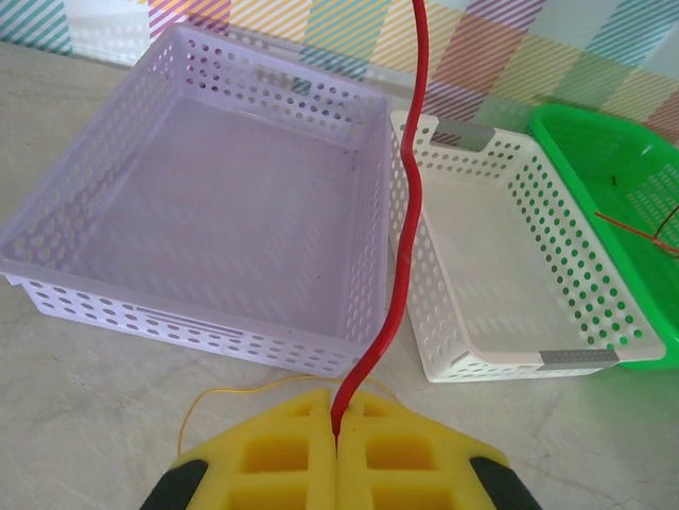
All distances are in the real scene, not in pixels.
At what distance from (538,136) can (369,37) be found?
241 millimetres

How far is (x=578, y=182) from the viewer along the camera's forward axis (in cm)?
46.1

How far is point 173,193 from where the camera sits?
41.0 centimetres

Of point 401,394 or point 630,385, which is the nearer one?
point 401,394

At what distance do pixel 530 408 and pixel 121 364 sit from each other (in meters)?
0.356

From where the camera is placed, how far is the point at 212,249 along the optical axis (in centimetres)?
38.5

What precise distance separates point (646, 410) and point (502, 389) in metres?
0.171

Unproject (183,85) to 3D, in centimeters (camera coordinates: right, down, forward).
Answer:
(-17.8, -20.2, 49.1)

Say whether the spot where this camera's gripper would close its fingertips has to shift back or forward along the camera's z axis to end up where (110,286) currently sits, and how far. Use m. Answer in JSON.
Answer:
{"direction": "forward", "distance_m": 0.162}

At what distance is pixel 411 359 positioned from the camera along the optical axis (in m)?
0.380

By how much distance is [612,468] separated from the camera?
1.225 feet

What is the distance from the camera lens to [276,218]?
0.430m

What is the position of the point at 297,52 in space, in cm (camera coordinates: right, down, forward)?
(-4.4, -25.2, 51.2)

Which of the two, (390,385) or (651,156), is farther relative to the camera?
(651,156)

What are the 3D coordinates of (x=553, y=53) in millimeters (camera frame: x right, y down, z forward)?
(283, -261, 531)

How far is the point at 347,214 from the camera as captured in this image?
0.463 metres

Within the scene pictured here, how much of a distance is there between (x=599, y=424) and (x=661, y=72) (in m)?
0.482

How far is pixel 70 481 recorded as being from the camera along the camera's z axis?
0.258 metres

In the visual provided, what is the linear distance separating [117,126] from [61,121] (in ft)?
0.373

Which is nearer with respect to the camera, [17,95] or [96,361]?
[96,361]

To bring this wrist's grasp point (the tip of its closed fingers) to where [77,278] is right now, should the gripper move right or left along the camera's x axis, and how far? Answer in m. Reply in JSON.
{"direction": "left", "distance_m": 0.156}

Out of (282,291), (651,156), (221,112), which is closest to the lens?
(282,291)

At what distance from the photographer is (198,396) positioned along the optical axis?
0.309m

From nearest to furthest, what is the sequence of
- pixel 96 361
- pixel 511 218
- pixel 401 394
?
pixel 96 361 < pixel 401 394 < pixel 511 218

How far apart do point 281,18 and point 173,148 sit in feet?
0.649

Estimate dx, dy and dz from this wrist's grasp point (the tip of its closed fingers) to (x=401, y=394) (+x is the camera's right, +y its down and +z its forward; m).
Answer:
(0.058, 0.083, 0.264)

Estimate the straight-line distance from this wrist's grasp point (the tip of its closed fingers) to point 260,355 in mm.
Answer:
237
